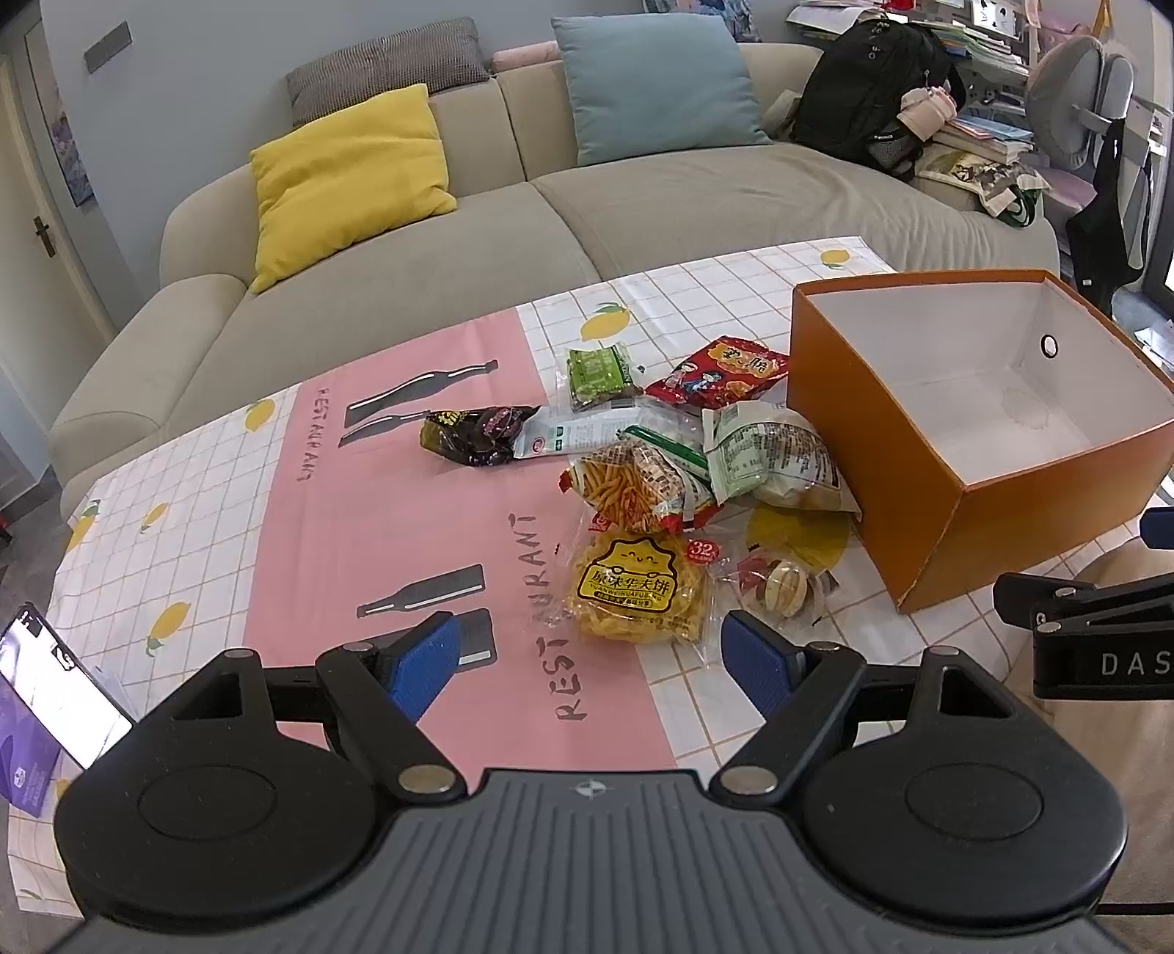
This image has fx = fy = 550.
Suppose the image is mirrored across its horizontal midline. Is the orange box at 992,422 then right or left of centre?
Right
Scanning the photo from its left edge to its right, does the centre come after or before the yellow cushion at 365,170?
After
